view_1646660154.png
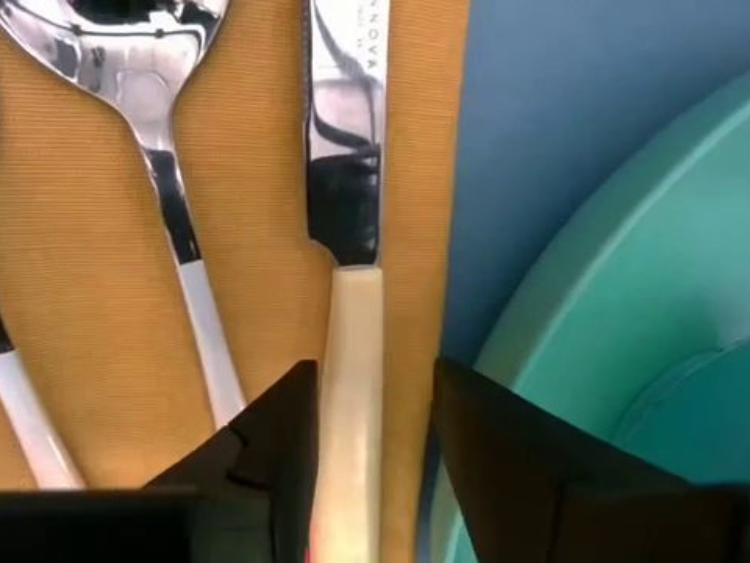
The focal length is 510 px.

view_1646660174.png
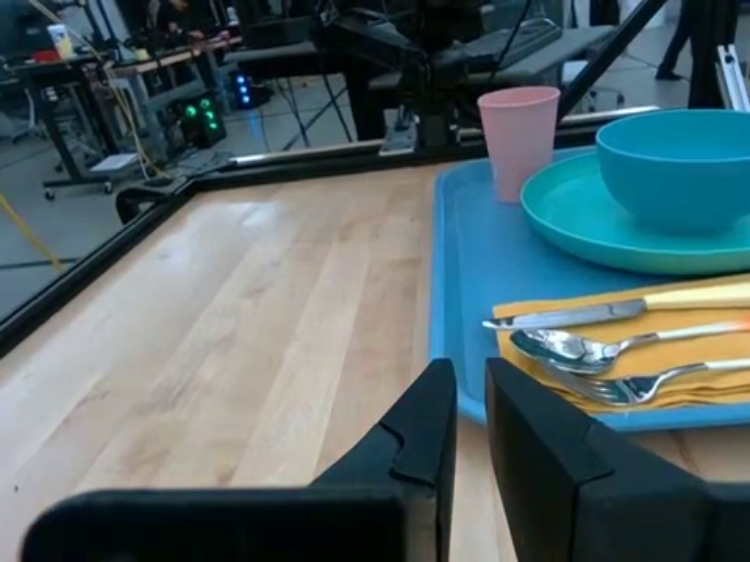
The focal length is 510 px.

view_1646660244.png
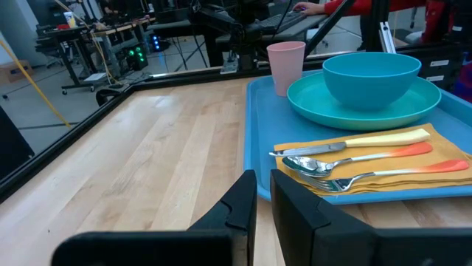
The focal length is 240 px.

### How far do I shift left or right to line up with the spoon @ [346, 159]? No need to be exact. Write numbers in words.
right: one hundred thirty-two millimetres

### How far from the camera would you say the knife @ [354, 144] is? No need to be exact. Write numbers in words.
three hundred thirty-six millimetres

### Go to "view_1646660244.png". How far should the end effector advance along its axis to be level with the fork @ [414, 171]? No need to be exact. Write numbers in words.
one hundred fifty-one millimetres

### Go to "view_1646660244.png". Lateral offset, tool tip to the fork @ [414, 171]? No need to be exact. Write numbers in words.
right: one hundred ninety-seven millimetres

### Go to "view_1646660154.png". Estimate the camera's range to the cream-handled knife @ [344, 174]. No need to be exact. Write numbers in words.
one hundred four millimetres

